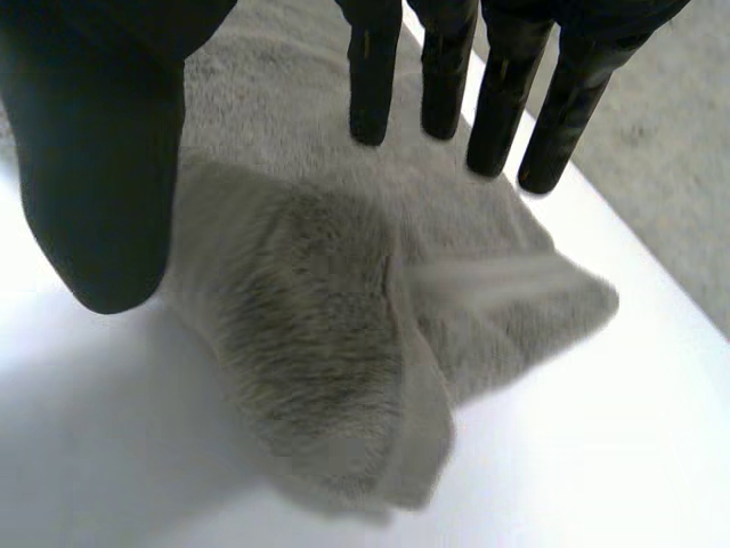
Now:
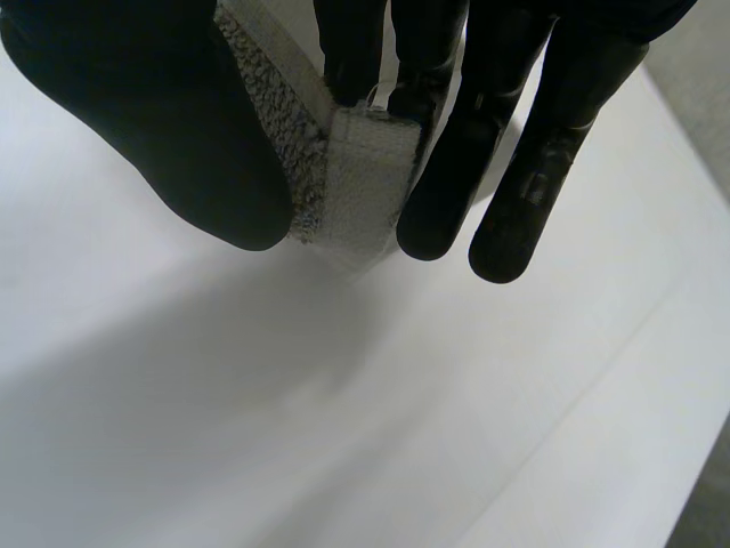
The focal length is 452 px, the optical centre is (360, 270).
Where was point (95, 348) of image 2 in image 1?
out of view
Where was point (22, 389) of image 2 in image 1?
out of view
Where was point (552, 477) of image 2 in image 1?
out of view
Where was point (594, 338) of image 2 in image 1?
out of view
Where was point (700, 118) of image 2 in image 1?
[705, 281]
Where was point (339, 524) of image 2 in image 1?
out of view
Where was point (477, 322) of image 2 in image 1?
out of view
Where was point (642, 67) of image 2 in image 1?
[629, 229]
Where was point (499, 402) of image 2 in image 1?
out of view
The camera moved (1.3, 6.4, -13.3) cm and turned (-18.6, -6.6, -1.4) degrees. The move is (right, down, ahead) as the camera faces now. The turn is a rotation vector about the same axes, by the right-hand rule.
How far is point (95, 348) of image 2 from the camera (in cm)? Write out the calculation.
Same point in image 1: out of view, so can't triangulate
Depth ≈ 19.8 cm
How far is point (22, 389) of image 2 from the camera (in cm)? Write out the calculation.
Same point in image 1: out of view, so can't triangulate
Depth ≈ 18.4 cm
